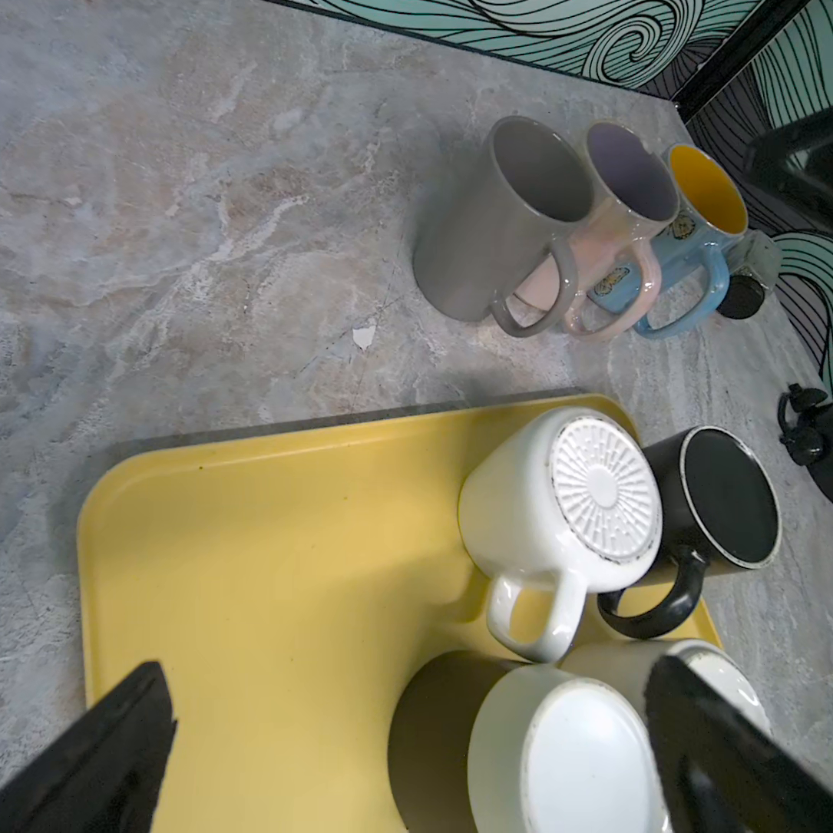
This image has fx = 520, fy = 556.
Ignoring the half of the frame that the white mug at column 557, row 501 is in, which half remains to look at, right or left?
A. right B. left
B. left
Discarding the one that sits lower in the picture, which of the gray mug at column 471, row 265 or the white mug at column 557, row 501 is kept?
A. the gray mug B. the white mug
A. the gray mug
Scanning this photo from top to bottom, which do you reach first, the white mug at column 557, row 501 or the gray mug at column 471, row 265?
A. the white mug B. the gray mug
B. the gray mug
